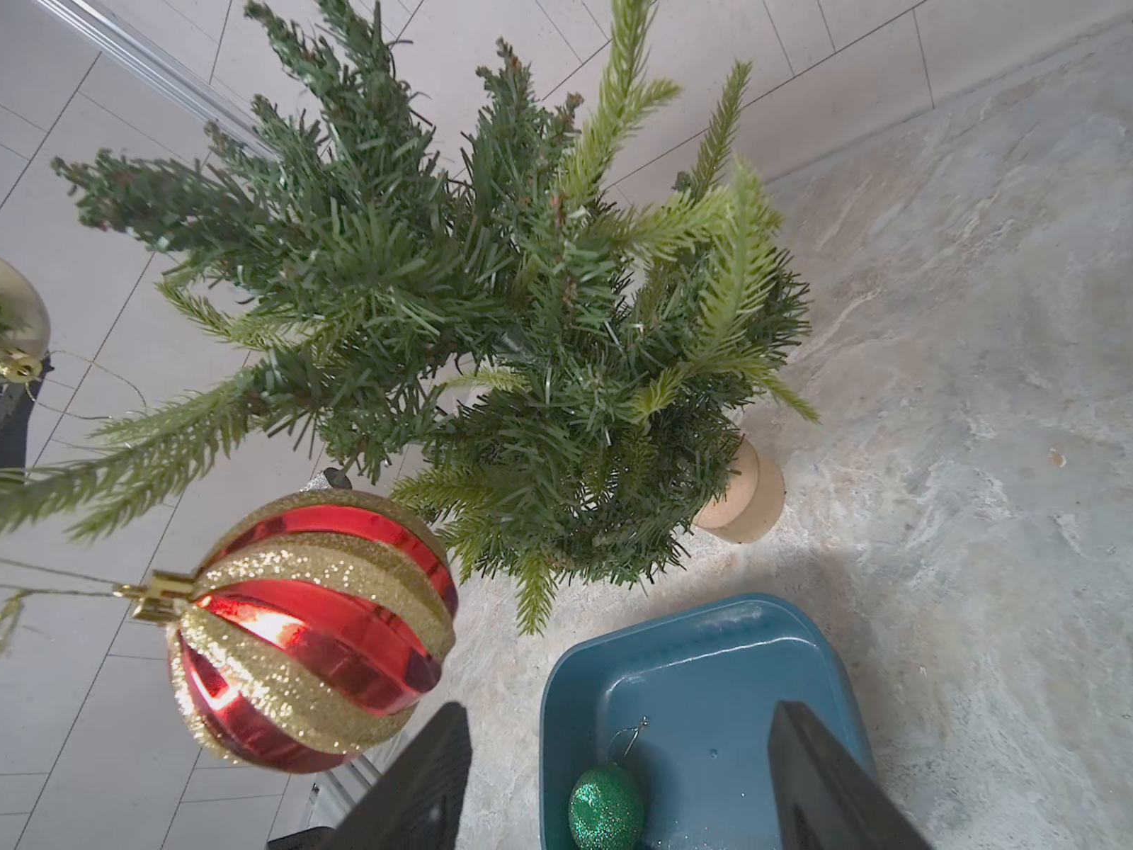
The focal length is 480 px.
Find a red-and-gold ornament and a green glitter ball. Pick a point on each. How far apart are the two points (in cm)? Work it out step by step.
Red-and-gold ornament: pixel (310, 632), depth ≈ 13.6 cm
Green glitter ball: pixel (607, 804), depth ≈ 35.5 cm
Difference in the image plane ≈ 21.3 cm
Depth difference = 35.5 − 13.6 = 21.9 cm
Total distance = √(difference in the image plane² + depth difference²) = √(21.3² + 21.9²) = 30.5 cm
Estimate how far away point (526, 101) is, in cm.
20.6
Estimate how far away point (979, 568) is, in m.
0.294
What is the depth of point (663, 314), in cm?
20.9
